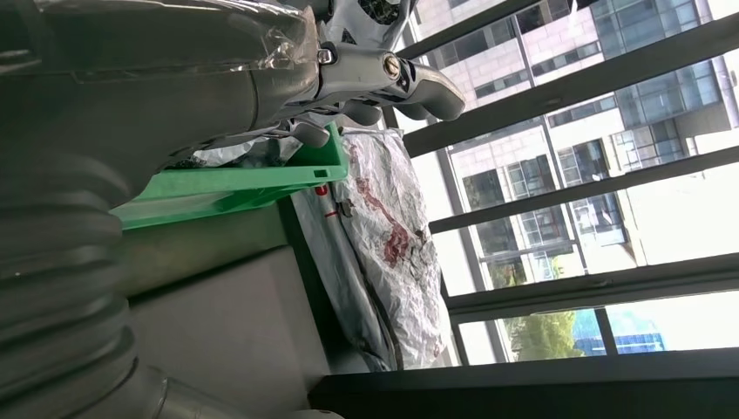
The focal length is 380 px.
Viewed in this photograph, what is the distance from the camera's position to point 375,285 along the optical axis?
39.8cm
